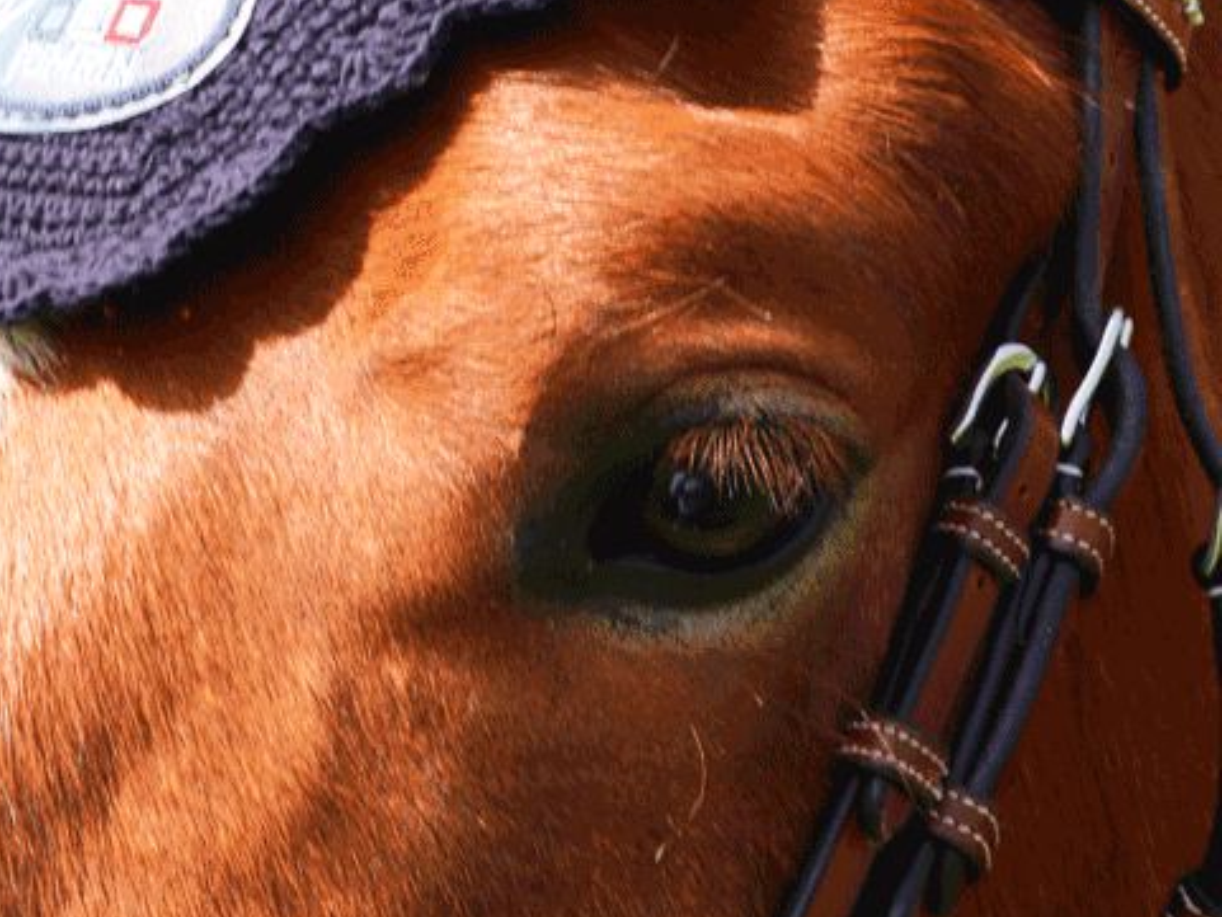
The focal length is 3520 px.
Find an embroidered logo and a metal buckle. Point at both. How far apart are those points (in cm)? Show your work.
Embroidered logo: at (102, 21), depth ≈ 72.5 cm
Metal buckle: at (1093, 377), depth ≈ 72.8 cm
Difference across the image ≈ 21.8 cm
Depth difference = 72.8 - 72.5 = 0.3 cm
Straight-line distance = sqrt(difference across the image^2 + depth difference^2) = sqrt(21.8^2 + 0.3^2) = 21.8 cm
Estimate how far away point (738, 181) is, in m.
0.681
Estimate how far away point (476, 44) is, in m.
0.703
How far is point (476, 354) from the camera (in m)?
0.659
